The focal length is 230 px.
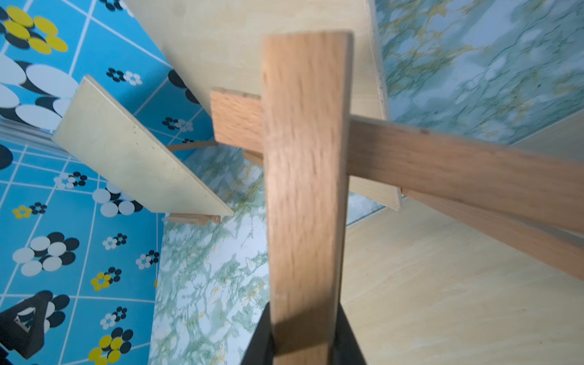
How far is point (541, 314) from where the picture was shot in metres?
0.211

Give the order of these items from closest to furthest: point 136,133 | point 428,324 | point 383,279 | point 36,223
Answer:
point 428,324 → point 383,279 → point 136,133 → point 36,223

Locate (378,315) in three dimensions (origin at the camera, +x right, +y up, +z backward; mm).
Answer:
(112, -160, -292)

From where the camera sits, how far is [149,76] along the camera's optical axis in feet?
1.818

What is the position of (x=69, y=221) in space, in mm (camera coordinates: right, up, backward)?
(-634, -103, -650)

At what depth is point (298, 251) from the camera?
0.062 m

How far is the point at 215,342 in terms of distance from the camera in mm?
454

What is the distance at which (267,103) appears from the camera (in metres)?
0.054

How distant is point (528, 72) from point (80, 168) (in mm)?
1035

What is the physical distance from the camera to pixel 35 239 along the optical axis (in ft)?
1.928

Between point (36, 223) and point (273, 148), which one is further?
point (36, 223)

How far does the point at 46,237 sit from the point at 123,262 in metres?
0.191

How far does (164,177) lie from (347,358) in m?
0.459

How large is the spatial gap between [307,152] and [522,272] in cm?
29.7

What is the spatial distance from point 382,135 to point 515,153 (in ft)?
0.112

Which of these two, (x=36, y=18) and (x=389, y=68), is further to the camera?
(x=36, y=18)

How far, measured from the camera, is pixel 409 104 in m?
0.347

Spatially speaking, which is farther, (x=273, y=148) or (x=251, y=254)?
(x=251, y=254)

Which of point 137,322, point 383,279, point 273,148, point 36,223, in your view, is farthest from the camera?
point 137,322

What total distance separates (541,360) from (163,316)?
2.310 feet

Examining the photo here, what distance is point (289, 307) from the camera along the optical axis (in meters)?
0.066

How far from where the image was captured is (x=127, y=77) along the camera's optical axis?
1.791ft

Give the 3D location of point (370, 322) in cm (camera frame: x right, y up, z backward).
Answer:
(10.3, -16.9, -29.5)
